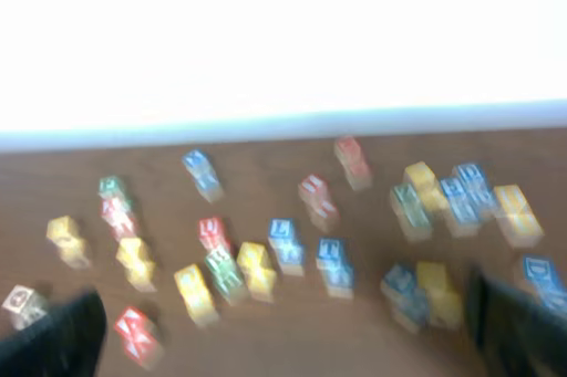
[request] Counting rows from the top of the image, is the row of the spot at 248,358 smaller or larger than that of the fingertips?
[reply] Larger.
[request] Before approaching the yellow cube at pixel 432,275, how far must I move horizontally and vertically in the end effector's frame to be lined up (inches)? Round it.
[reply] 7 in right, then 8 in down.
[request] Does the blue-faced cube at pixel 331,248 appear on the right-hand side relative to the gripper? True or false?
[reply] True.
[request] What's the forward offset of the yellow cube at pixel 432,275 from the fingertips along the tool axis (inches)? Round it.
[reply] 10 in.
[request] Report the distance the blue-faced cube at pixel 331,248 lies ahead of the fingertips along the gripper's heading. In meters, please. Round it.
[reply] 0.30 m.
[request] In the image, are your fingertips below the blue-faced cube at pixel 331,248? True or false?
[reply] True.
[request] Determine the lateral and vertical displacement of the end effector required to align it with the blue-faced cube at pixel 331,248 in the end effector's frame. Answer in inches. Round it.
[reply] 2 in right, then 7 in down.
